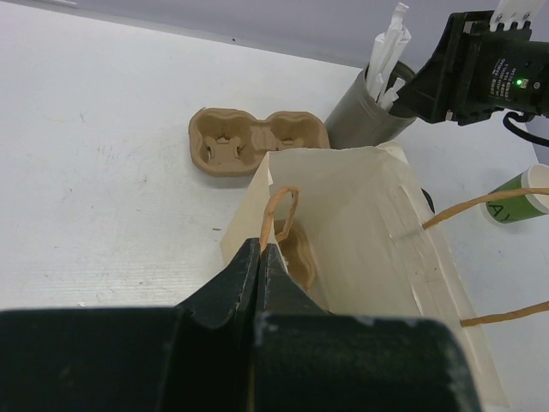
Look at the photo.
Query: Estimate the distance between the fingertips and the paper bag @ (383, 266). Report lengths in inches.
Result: 8.4
